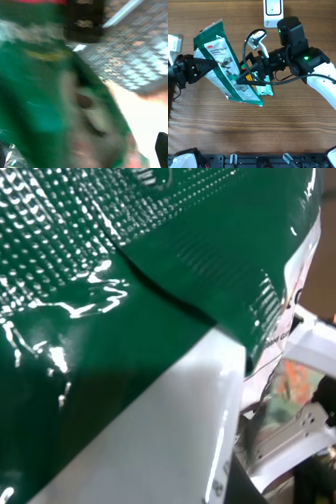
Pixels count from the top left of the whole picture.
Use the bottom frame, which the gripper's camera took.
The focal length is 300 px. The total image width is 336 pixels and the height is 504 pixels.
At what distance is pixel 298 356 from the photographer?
1.111ft

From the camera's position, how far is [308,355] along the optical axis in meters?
0.336

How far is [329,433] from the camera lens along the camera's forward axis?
415 millimetres

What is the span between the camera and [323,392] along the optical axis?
1.377ft

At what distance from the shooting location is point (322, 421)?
0.420 meters

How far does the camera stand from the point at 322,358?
340 millimetres

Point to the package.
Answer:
(34, 308)

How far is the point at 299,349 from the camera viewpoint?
1.088 feet

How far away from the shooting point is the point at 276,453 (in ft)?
1.505

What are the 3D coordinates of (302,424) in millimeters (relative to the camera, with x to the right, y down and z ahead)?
(206, 135, 445)
